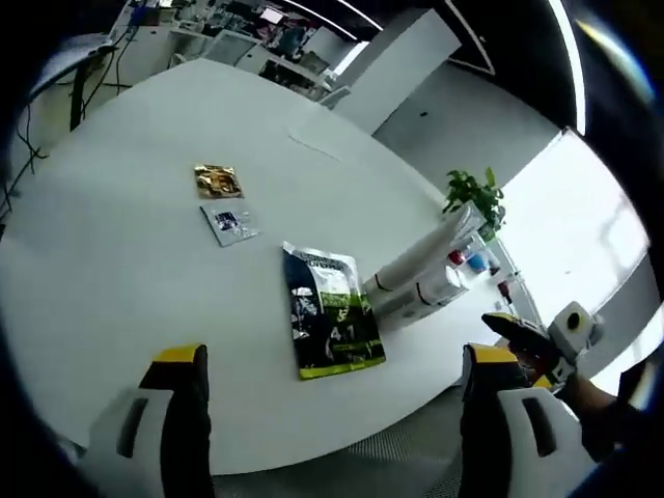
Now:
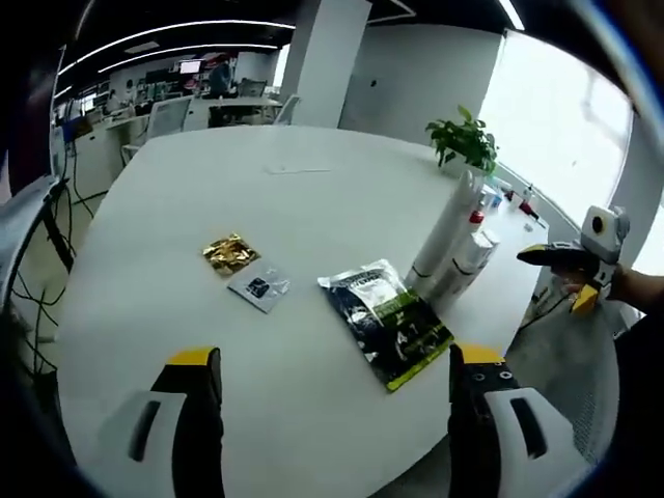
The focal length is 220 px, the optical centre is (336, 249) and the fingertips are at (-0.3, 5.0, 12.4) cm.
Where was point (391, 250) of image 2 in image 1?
[362, 254]
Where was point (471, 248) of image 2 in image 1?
[439, 281]
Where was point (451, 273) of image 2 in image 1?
[410, 296]
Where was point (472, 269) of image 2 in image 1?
[432, 301]
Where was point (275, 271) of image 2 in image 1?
[250, 216]
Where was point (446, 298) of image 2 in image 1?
[394, 318]
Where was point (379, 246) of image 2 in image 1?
[352, 245]
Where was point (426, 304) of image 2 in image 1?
[373, 316]
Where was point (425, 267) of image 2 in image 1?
[388, 280]
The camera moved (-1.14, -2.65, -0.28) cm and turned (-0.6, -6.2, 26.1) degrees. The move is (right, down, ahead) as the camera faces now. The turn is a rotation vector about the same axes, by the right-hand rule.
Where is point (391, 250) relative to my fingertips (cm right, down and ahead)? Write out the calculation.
Same point in image 1: (362, 254)
Lens distortion: small
Without the rotation = (362, 254) rotated by (0.6, 6.2, -26.1) degrees = (385, 234)
Disparity in y = 234 - 250 = -16 px
Pixels from centre = 234 - 249 = -15 px
Depth = (focal length * move down - pixels from centre * move ahead) / disparity = (220 * (-2.65) - (-15) * (-0.28)) / (-16) = (-583 - 4.2) / (-16) = -587.2 / (-16) = 36.7 cm
Right of the camera: about 9.5 cm
Down from the camera: about 0.2 cm
Offset = (right, down, depth) - fingertips = (9.5, 0.2, 36.7) - (-0.3, 5.0, 12.4) = (9.8, -4.8, 24.3) cm
Would the fingertips close on that exact spot? no
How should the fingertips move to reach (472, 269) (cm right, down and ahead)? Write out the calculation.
Same point in image 1: (432, 301)
Lens distortion: too large to triangulate
Depth: about 21.8 cm
Right of the camera: about 15.8 cm
Down from the camera: about 2.3 cm
Offset = (right, down, depth) - fingertips = (15.8, 2.3, 21.8) - (-0.3, 5.0, 12.4) = (16.1, -2.7, 9.4) cm
Would the fingertips close on that exact spot? no
